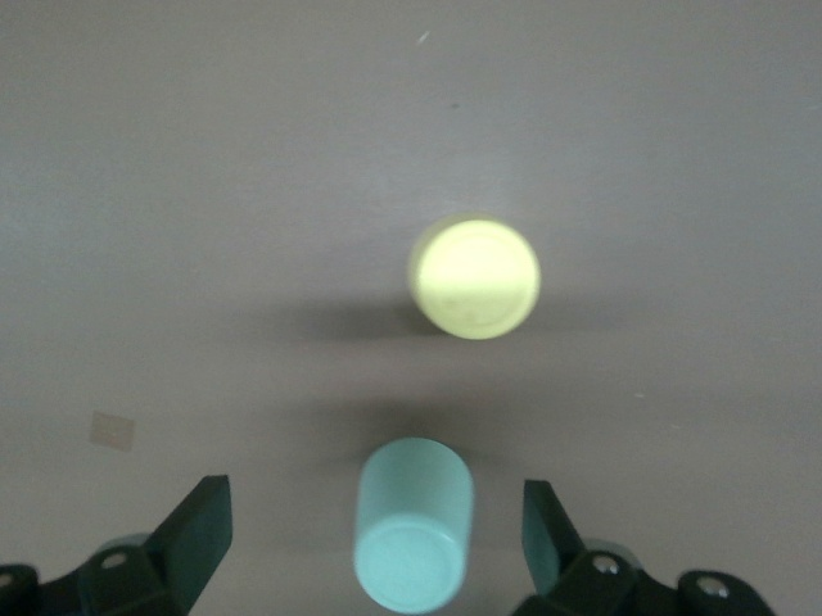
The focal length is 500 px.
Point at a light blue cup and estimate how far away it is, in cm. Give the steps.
Pixel: (415, 506)
Endpoints: (357, 520), (469, 532)
Apparent size = √((469 - 357)² + (532 - 520)²) = 113 px
Physical size ≈ 6.1 cm
Depth = focal length · physical size / apparent size = 500 · 6.1 / 113 = 27.0 cm
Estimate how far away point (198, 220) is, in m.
0.32
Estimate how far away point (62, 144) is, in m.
0.31
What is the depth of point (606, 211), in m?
0.30
